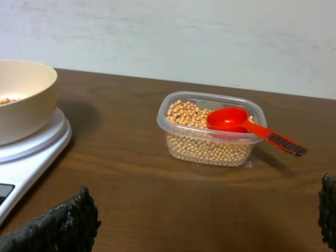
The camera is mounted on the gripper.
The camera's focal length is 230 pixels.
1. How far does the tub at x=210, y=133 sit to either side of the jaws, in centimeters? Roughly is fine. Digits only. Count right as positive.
+1
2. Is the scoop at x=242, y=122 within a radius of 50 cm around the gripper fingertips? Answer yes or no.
yes
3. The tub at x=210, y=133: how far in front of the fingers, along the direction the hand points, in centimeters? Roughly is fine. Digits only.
20
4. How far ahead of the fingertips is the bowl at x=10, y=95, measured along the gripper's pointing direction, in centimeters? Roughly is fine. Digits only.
27
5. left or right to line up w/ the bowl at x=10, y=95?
left
